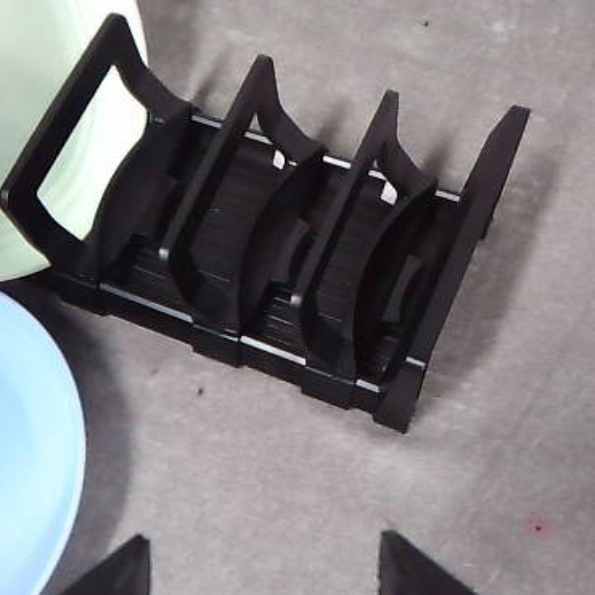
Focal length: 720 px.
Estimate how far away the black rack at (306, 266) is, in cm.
29.1
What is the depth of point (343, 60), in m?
0.394
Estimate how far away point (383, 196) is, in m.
0.333
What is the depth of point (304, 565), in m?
0.309
